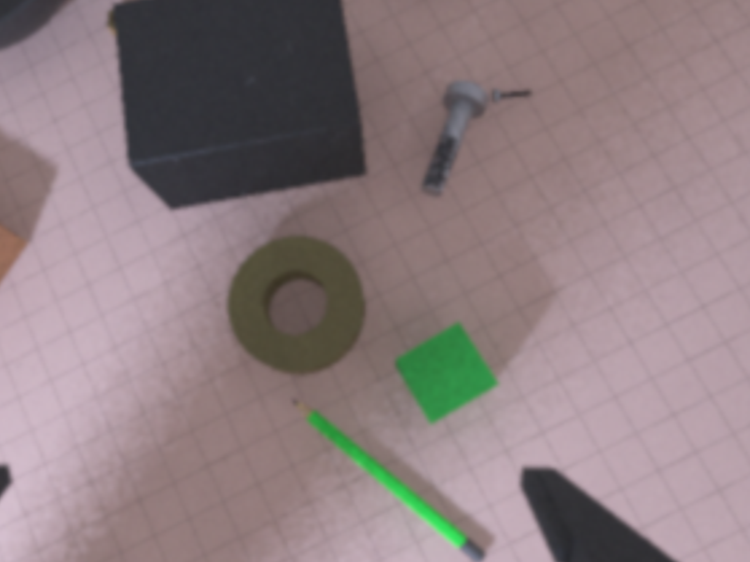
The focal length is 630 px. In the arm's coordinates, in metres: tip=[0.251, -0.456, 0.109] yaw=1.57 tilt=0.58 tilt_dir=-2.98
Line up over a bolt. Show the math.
Bolt: pixel (461, 111)
Spot straight below the gripper: (348, 452)
Error right in the image ≈ 0.058 m
Error up in the image ≈ 0.169 m
Image right, in the arm's axes = (cos(yaw), sin(yaw)) = (cos(1.57), sin(1.57)) = (0.001, 1.000)
Image up, in the arm's axes = (-sin(yaw), cos(yaw)) = (-1.000, 0.001)
Move = error right × image right + error up × image up = 0.058 × (0.001, 1.000) + 0.169 × (-1.000, 0.001) = (-0.169, 0.058) m
New position = tip + move = (0.251, -0.456) + (-0.169, 0.058) = (0.082, -0.398) m
Distance to move = √((-0.169)² + 0.058²) = 0.179 m
Already lined up (within 0.02 m)? 0.179 ≥ 0.02, so no
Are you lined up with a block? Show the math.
Block: pixel (444, 372)
Spot straight below the gripper: (348, 452)
Error right in the image ≈ 0.045 m
Error up in the image ≈ 0.036 m
Image right, in the arm's axes = (cos(yaw), sin(yaw)) = (cos(1.57), sin(1.57)) = (0.001, 1.000)
Image up, in the arm's axes = (-sin(yaw), cos(yaw)) = (-1.000, 0.001)
Move = error right × image right + error up × image up = 0.045 × (0.001, 1.000) + 0.036 × (-1.000, 0.001) = (-0.036, 0.045) m
New position = tip + move = (0.251, -0.456) + (-0.036, 0.045) = (0.215, -0.411) m
Distance to move = √((-0.036)² + 0.045²) = 0.058 m
Lined up (within 0.02 m)? 0.058 ≥ 0.02, so no
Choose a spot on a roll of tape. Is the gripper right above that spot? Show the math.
Roll of tape: pixel (280, 272)
Spot straight below the gripper: (348, 452)
Error right in the image ≈ -0.032 m
Error up in the image ≈ 0.088 m
Image right, in the arm's axes = (cos(yaw), sin(yaw)) = (cos(1.57), sin(1.57)) = (0.001, 1.000)
Image up, in the arm's axes = (-sin(yaw), cos(yaw)) = (-1.000, 0.001)
Move = error right × image right + error up × image up = -0.032 × (0.001, 1.000) + 0.088 × (-1.000, 0.001) = (-0.088, -0.032) m
New position = tip + move = (0.251, -0.456) + (-0.088, -0.032) = (0.163, -0.488) m
Distance to move = √((-0.088)² + (-0.032)²) = 0.094 m
Lined up (within 0.02 m)? 0.094 ≥ 0.02, so no
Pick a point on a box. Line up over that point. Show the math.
Box: pixel (240, 87)
Spot straight below the gripper: (348, 452)
Error right in the image ≈ -0.045 m
Error up in the image ≈ 0.165 m
Image right, in the arm's axes = (cos(yaw), sin(yaw)) = (cos(1.57), sin(1.57)) = (0.001, 1.000)
Image up, in the arm's axes = (-sin(yaw), cos(yaw)) = (-1.000, 0.001)
Move = error right × image right + error up × image up = -0.045 × (0.001, 1.000) + 0.165 × (-1.000, 0.001) = (-0.165, -0.045) m
New position = tip + move = (0.251, -0.456) + (-0.165, -0.045) = (0.086, -0.501) m
Distance to move = √((-0.165)² + (-0.045)²) = 0.171 m
Already lined up (within 0.02 m)? 0.171 ≥ 0.02, so no
